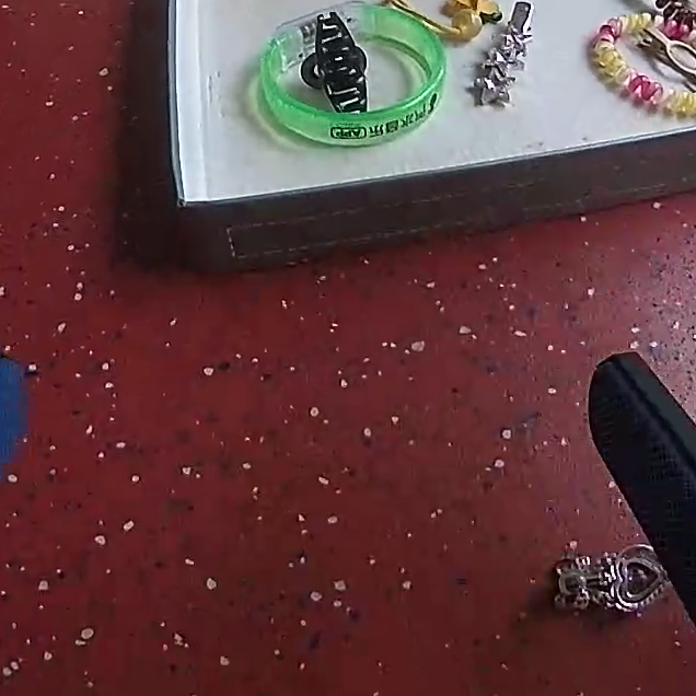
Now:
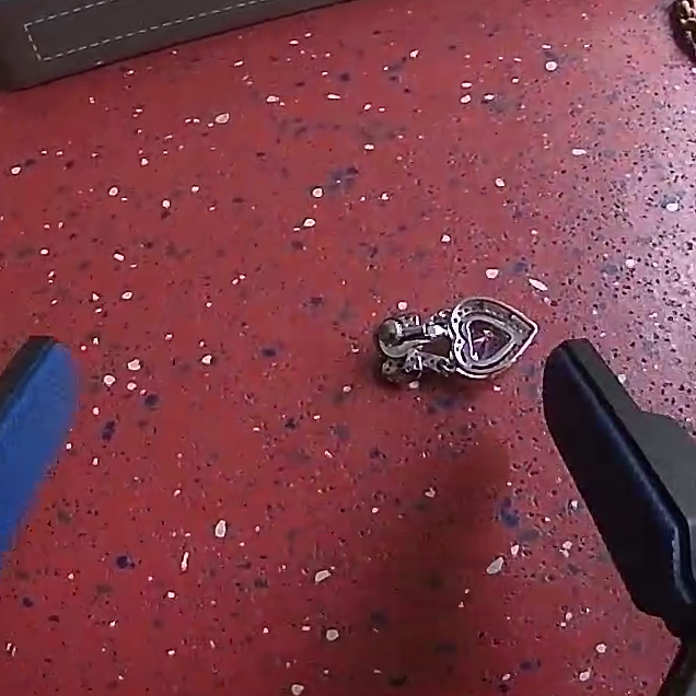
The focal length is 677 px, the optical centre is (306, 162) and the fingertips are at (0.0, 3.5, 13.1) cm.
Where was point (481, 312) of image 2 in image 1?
[637, 556]
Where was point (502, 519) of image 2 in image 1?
out of view
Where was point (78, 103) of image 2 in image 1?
[270, 305]
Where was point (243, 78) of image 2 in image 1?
[436, 303]
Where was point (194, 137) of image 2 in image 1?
[391, 363]
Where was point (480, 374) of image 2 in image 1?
[631, 607]
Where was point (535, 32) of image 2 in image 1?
[694, 274]
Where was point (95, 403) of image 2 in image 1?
[303, 615]
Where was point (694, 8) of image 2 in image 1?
out of view
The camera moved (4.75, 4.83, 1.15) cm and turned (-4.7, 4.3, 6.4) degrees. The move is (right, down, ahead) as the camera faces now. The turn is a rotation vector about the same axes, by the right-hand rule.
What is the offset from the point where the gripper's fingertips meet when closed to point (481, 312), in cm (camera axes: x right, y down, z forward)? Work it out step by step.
Match in image 1: (637, 556)
Lens distortion: too large to triangulate
Depth by eye ≈ 14.1 cm
Right of the camera ≈ 3.8 cm
Down from the camera ≈ 3.3 cm
Offset = (right, down, depth) - fingertips = (3.8, 3.3, 14.1) - (0.0, 3.5, 13.1) = (3.8, -0.2, 1.0) cm
If I closed now, would that point be between the fingertips? maybe
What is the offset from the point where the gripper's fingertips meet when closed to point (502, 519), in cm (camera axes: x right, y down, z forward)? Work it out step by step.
Match in image 1: out of view, so can't triangulate
Depth by eye ≈ 11.7 cm
Right of the camera ≈ 3.9 cm
Down from the camera ≈ 7.1 cm
Offset = (right, down, depth) - fingertips = (3.9, 7.1, 11.7) - (0.0, 3.5, 13.1) = (3.9, 3.6, -1.4) cm
If I closed now, would that point be between the fingertips? no
